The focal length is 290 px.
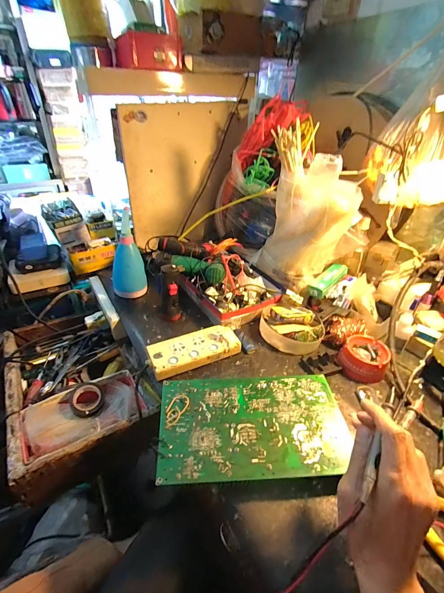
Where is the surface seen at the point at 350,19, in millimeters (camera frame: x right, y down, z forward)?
(305, -662, 706)

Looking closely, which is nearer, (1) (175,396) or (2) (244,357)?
(1) (175,396)

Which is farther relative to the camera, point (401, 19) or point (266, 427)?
point (401, 19)

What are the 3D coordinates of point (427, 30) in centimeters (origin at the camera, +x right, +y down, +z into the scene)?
(42.7, -55.4, 62.1)

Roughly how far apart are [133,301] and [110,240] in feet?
0.79

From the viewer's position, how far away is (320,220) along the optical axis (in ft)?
2.00

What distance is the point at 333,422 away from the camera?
45.5cm

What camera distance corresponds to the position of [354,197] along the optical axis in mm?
578

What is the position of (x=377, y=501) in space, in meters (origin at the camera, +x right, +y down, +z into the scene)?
(0.146, 0.193, 0.285)

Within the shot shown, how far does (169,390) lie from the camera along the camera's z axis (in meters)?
0.48

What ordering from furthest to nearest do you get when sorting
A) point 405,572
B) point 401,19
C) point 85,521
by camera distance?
point 85,521
point 401,19
point 405,572

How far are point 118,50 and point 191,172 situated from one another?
0.32 metres

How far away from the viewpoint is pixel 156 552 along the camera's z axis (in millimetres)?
421

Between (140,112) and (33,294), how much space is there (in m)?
0.52

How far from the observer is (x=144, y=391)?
2.081 ft

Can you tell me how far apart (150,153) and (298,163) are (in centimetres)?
35.4

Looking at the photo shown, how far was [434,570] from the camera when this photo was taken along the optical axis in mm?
349

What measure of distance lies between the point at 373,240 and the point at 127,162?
637 millimetres

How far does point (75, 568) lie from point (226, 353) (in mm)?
384

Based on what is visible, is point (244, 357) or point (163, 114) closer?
point (244, 357)

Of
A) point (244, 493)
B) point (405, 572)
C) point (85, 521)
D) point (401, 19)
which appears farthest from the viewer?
point (85, 521)

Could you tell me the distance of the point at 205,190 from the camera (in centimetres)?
88.6

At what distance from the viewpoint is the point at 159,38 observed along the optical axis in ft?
2.11
